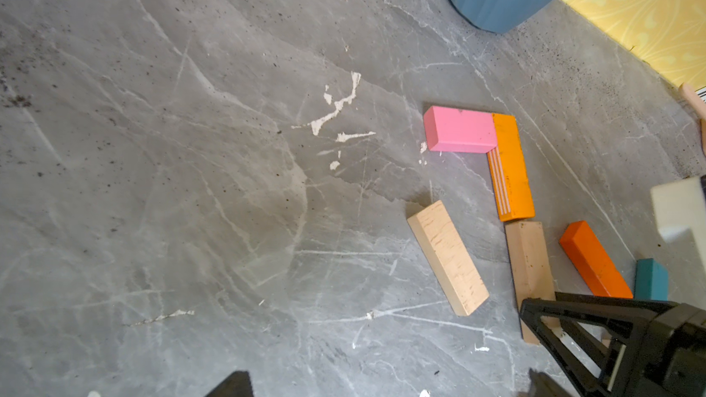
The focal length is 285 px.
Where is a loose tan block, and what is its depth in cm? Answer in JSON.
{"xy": [447, 256], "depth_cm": 19.7}
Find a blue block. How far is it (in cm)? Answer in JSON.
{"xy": [651, 281], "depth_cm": 29.3}
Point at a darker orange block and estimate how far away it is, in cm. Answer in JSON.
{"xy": [593, 260], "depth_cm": 26.2}
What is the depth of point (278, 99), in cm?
18.3
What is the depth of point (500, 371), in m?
0.214
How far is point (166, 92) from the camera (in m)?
0.158
